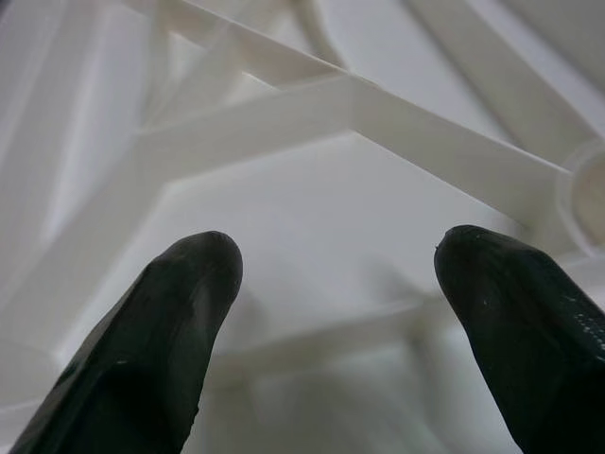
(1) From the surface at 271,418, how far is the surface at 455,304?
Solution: Approximately 6.8 cm.
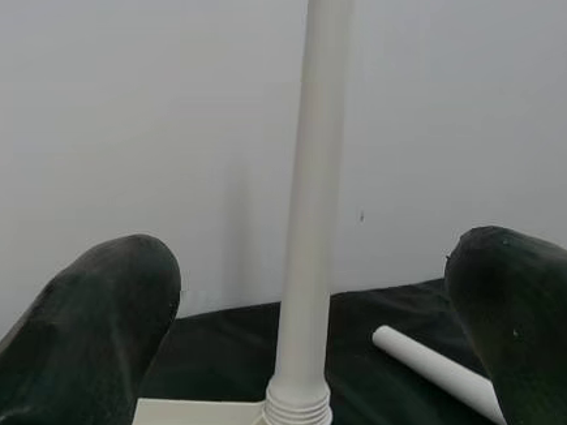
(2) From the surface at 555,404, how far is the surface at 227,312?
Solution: Approximately 54.6 cm.
